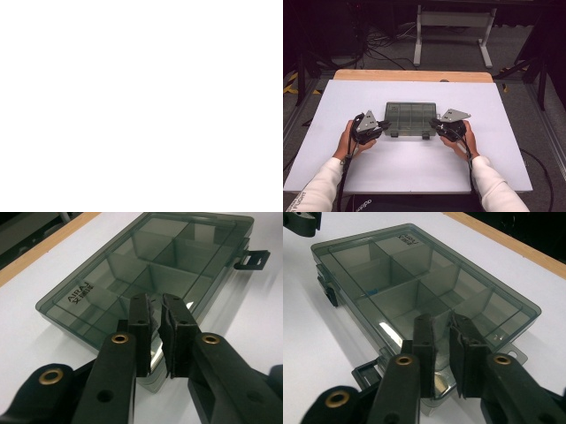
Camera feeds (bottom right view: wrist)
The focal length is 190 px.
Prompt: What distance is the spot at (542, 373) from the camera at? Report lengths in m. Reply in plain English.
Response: From the viewpoint of this photo, the spot at (542, 373) is 0.180 m away.

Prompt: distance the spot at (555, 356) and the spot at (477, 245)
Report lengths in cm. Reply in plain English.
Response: Measured point to point, the spot at (555, 356) and the spot at (477, 245) are 22.1 cm apart.

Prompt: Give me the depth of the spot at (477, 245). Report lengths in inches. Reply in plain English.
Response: The spot at (477, 245) lies at roughly 13.2 in from the camera.

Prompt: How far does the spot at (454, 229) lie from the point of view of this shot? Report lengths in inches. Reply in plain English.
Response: The depth of the spot at (454, 229) is 14.6 in.

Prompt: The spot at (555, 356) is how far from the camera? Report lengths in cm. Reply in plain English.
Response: The spot at (555, 356) lies at roughly 19.6 cm from the camera.

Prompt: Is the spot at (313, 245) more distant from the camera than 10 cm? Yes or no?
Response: Yes.

